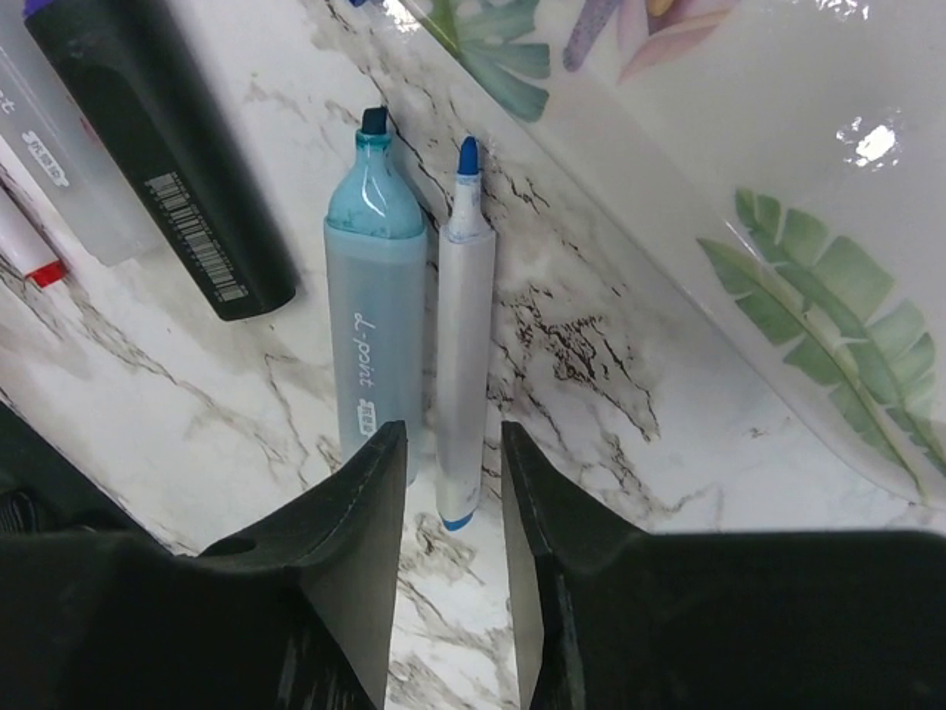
Find: distance between gripper tips and the white pen near <467, 240>. Round it. -> 2 inches
